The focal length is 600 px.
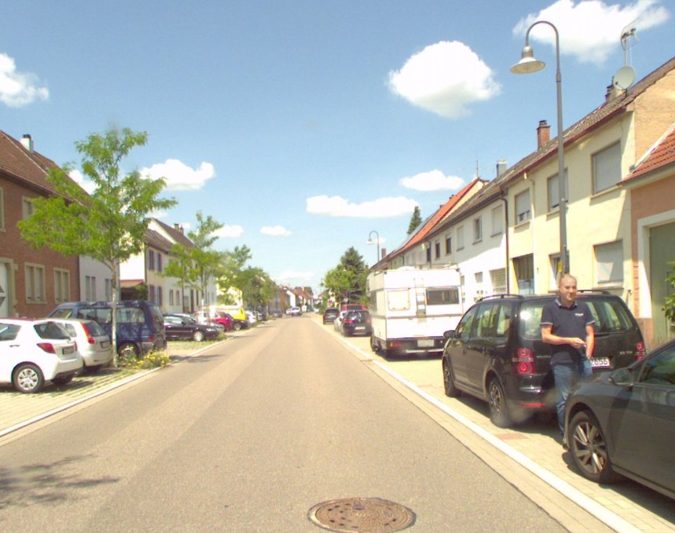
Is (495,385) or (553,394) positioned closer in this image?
(553,394)

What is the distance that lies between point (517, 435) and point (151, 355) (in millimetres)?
12476

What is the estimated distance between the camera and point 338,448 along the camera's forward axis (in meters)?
6.52

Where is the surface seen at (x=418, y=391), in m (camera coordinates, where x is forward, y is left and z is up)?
(11.20, -1.44, -2.32)

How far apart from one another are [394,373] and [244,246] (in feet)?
138

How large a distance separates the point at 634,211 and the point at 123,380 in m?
14.4

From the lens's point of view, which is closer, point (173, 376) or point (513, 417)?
point (513, 417)

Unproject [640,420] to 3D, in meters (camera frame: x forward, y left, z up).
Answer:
(4.47, -2.16, -1.11)

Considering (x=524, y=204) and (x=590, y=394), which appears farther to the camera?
(x=524, y=204)

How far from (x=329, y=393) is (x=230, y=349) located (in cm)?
1378

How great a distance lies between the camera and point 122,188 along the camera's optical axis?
17.5m

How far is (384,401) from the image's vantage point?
9.86 metres

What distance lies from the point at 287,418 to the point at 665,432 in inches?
204

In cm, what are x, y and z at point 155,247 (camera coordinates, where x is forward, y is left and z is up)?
(4961, 1547, 145)

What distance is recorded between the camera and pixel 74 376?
12.9m

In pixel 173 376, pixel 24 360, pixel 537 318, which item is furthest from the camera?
pixel 173 376

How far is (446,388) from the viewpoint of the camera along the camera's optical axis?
10.7 m

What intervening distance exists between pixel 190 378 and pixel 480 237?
73.7ft

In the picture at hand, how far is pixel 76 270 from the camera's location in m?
31.6

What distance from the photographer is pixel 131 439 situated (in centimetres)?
703

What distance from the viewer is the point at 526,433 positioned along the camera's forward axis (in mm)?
7129

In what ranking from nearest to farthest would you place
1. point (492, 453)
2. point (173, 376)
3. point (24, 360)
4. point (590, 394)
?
point (590, 394) → point (492, 453) → point (24, 360) → point (173, 376)

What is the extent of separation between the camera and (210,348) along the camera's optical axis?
25493 millimetres
